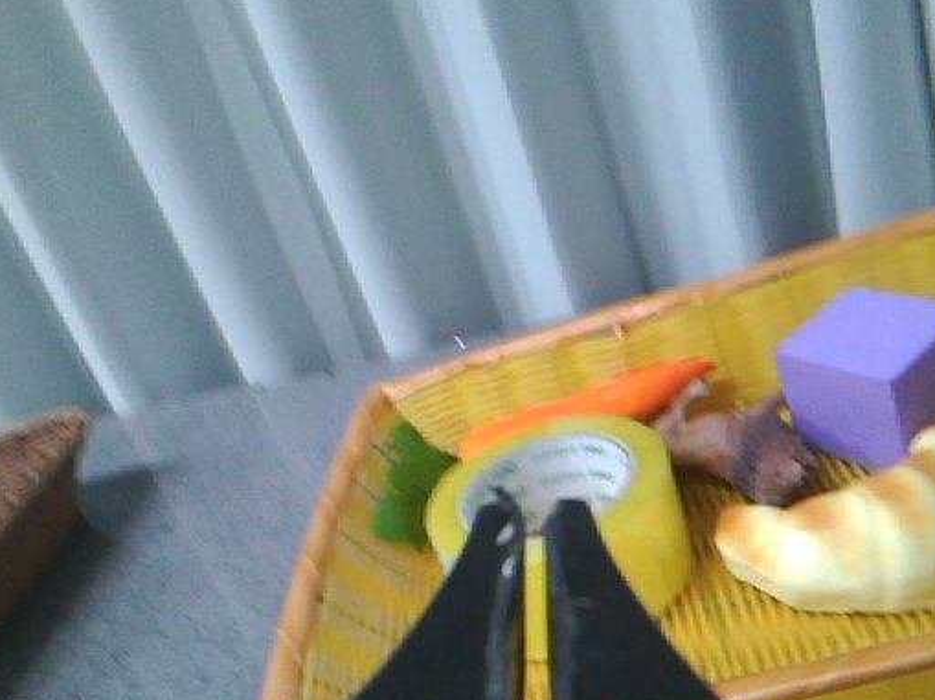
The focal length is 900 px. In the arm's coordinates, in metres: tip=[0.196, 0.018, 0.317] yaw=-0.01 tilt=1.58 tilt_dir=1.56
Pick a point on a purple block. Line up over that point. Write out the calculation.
Purple block: pixel (877, 368)
Going straight down, the gripper lands: below the image
Error right in the image ≈ 0.116 m
Error up in the image ≈ 0.252 m
Image right, in the arm's axes = (cos(yaw), sin(yaw)) = (cos(-0.01), sin(-0.01)) = (1.000, -0.010)
Image up, in the arm's axes = (-sin(yaw), cos(yaw)) = (0.010, 1.000)
Move = error right × image right + error up × image up = 0.116 × (1.000, -0.010) + 0.252 × (0.010, 1.000) = (0.119, 0.251) m
Target = tip + move = (0.196, 0.018) + (0.119, 0.251) = (0.315, 0.269) m
Distance to move = √(0.119² + 0.251²) = 0.278 m
Lined up already (within 0.02 m)? 0.278 ≥ 0.02, so no
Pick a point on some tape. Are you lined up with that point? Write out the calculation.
Tape: pixel (605, 460)
Going straight down, the gripper lands: below the image
Error right in the image ≈ -0.007 m
Error up in the image ≈ 0.273 m
Image right, in the arm's axes = (cos(yaw), sin(yaw)) = (cos(-0.01), sin(-0.01)) = (1.000, -0.010)
Image up, in the arm's axes = (-sin(yaw), cos(yaw)) = (0.010, 1.000)
Move = error right × image right + error up × image up = -0.007 × (1.000, -0.010) + 0.273 × (0.010, 1.000) = (-0.004, 0.273) m
Target = tip + move = (0.196, 0.018) + (-0.004, 0.273) = (0.192, 0.291) m
Distance to move = √((-0.004)² + 0.273²) = 0.273 m
Lined up (within 0.02 m)? 0.273 ≥ 0.02, so no
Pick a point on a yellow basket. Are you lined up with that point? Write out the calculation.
Yellow basket: pixel (812, 678)
Going straight down, the gripper lands: below the image
Error right in the image ≈ 0.039 m
Error up in the image ≈ 0.097 m
Image right, in the arm's axes = (cos(yaw), sin(yaw)) = (cos(-0.01), sin(-0.01)) = (1.000, -0.010)
Image up, in the arm's axes = (-sin(yaw), cos(yaw)) = (0.010, 1.000)
Move = error right × image right + error up × image up = 0.039 × (1.000, -0.010) + 0.097 × (0.010, 1.000) = (0.040, 0.097) m
Target = tip + move = (0.196, 0.018) + (0.040, 0.097) = (0.236, 0.115) m
Distance to move = √(0.040² + 0.097²) = 0.105 m
Lined up (within 0.02 m)? 0.105 ≥ 0.02, so no
